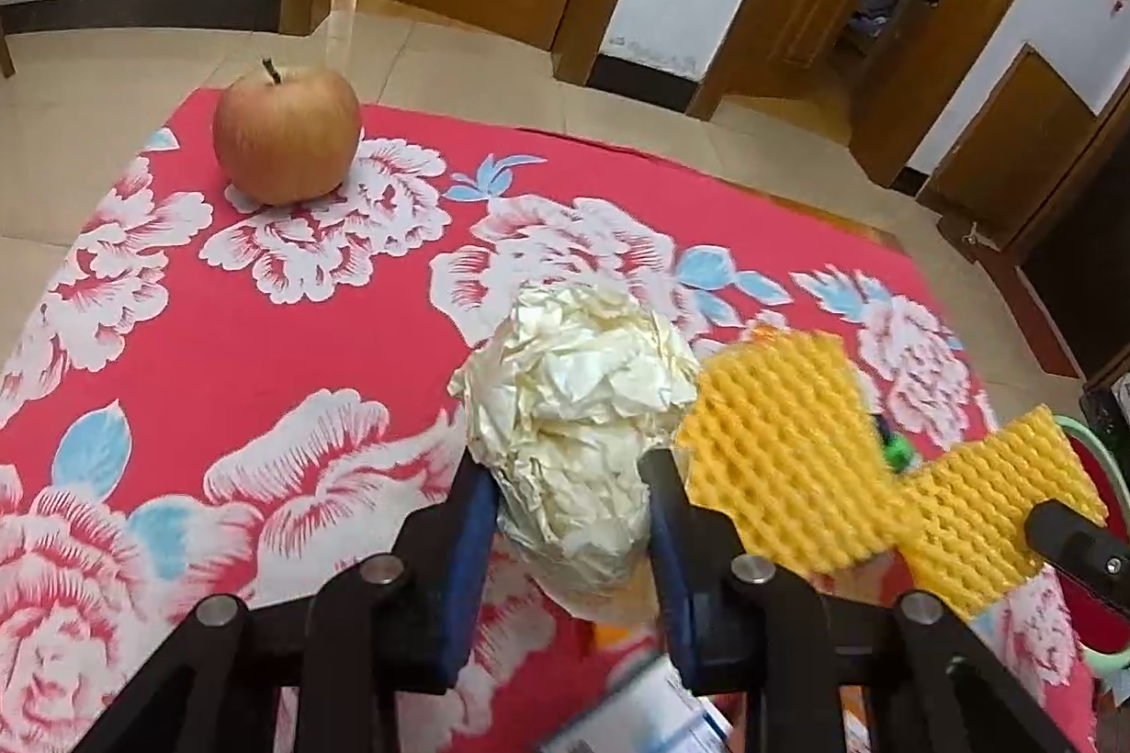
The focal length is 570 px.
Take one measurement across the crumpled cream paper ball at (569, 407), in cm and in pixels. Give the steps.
Real size ≈ 6.3 cm
Opposite edges: (536, 582), (593, 284)
Size in pixels = √((593 − 536)² + (582 − 284)²) = 303 px
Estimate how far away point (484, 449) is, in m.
0.101
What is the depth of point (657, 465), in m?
0.103
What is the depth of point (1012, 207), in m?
2.086
